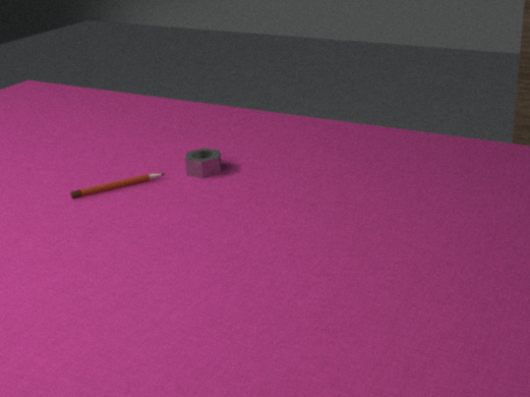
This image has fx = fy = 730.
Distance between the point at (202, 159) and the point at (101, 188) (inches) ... 4.5 inches
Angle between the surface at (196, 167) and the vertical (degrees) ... 0 degrees
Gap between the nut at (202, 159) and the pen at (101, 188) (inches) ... 0.9 inches
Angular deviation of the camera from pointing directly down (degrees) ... 65 degrees
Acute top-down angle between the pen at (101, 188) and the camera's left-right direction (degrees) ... 27 degrees
